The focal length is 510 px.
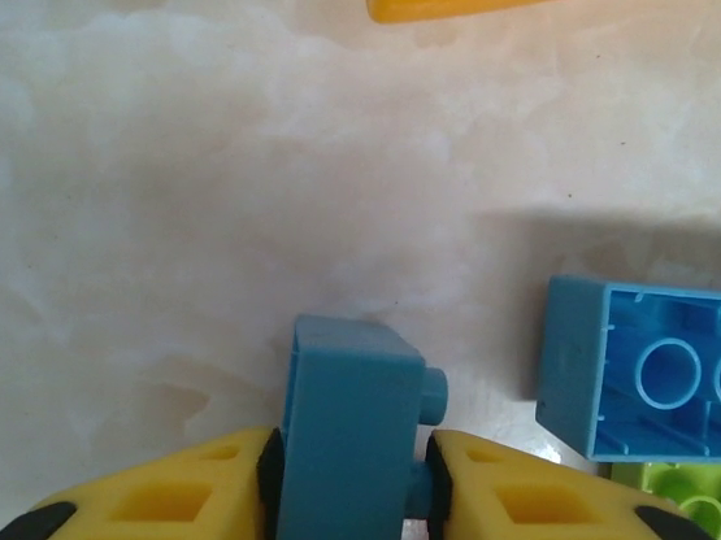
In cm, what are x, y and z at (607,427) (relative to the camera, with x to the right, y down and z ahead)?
(4.6, 2.9, 9.6)

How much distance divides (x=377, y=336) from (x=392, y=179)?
3.4 centimetres

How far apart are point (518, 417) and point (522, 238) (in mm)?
39

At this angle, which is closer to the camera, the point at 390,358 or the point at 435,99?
the point at 390,358

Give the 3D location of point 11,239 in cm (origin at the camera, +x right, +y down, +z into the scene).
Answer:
(-6.7, -0.6, 9.6)

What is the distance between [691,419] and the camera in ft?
0.324

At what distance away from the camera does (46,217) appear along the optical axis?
9.6 cm

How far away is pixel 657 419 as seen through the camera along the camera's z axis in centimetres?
9.9

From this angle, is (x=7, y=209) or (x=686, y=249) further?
(x=686, y=249)

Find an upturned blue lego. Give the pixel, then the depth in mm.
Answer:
(657, 379), 97 mm

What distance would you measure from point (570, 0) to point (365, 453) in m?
0.101

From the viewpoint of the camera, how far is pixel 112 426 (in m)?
0.101

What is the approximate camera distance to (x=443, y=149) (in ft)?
0.350

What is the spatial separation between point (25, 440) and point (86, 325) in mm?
26

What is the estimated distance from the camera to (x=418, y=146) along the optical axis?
0.347 feet

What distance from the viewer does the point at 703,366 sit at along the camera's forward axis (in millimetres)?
96

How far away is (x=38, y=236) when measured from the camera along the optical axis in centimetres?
9.6
